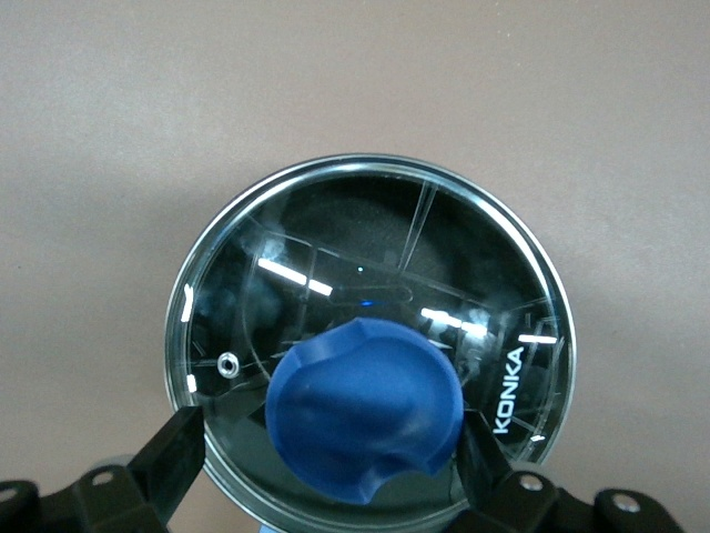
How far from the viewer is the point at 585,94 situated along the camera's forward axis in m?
0.242

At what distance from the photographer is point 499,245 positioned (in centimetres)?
17.8

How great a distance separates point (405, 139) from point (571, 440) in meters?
0.209

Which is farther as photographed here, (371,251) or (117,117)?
(117,117)

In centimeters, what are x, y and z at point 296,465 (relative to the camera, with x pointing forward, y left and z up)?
(13.1, 1.9, -5.9)

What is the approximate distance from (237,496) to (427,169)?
0.159 meters

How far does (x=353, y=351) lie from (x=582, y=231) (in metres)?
0.187

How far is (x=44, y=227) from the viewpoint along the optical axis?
0.265 m

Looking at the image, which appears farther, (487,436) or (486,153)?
(486,153)

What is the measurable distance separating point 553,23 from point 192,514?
373 millimetres

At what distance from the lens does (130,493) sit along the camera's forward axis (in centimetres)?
9.7

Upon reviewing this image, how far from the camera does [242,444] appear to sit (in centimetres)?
18.9

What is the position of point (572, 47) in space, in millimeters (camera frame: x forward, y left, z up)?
(240, -121, 126)

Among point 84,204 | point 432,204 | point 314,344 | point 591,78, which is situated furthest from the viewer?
point 84,204

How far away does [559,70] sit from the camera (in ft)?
0.792

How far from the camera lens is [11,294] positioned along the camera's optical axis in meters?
0.271

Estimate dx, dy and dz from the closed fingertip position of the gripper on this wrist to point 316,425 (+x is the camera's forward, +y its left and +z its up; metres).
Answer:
(-0.033, 0.002, 0.015)

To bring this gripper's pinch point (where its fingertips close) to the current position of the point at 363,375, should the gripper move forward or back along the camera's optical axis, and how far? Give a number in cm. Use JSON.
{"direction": "back", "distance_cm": 3.5}

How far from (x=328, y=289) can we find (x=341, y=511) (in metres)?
0.098

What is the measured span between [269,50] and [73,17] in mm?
118

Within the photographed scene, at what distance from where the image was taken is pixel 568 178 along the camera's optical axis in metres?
0.247

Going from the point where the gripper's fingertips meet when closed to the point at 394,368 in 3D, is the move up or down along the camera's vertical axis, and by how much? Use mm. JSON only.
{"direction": "up", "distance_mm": 33}

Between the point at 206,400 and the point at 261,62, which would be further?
the point at 261,62

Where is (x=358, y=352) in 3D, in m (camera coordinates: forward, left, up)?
(0.127, 0.000, -0.024)

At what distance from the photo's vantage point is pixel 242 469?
0.189m

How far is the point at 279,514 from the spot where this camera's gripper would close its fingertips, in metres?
0.054

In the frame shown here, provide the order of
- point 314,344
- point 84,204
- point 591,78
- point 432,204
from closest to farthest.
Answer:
point 314,344 → point 432,204 → point 591,78 → point 84,204
